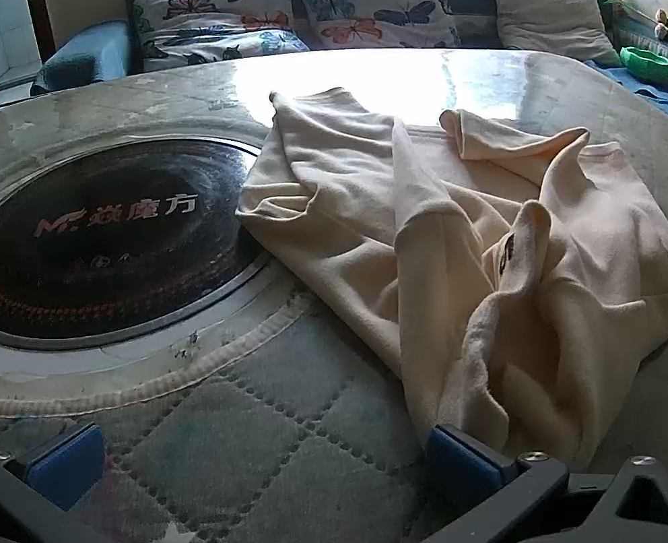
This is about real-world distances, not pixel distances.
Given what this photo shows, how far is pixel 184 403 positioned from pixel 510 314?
132mm

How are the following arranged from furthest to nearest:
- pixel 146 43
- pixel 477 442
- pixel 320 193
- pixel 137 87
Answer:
pixel 146 43
pixel 137 87
pixel 320 193
pixel 477 442

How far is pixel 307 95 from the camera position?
18.66 inches

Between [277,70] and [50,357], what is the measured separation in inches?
17.13

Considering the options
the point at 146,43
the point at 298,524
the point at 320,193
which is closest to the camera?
the point at 298,524

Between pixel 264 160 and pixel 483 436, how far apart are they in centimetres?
25.5

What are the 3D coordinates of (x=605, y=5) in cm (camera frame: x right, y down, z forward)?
(141.7, -135.4, 202.1)

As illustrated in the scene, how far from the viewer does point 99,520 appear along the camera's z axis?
150mm

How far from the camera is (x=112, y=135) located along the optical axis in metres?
0.42

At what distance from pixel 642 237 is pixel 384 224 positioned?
0.14 m

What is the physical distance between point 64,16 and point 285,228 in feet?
6.96

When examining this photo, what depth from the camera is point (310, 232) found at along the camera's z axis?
260 millimetres

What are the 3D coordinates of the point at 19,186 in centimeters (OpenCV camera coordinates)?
(-25.5, -7.5, 35.2)

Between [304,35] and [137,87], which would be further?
[304,35]

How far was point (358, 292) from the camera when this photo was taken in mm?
233

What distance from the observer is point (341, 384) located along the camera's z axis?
20.5cm

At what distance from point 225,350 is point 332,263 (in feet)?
0.21

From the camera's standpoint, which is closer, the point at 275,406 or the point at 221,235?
the point at 275,406

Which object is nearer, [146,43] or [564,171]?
[564,171]

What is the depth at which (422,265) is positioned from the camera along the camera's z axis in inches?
8.06

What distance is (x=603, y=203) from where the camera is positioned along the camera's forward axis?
0.26 meters

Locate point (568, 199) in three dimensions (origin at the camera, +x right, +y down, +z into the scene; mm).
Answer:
(137, -43, 269)

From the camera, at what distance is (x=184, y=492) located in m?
0.16
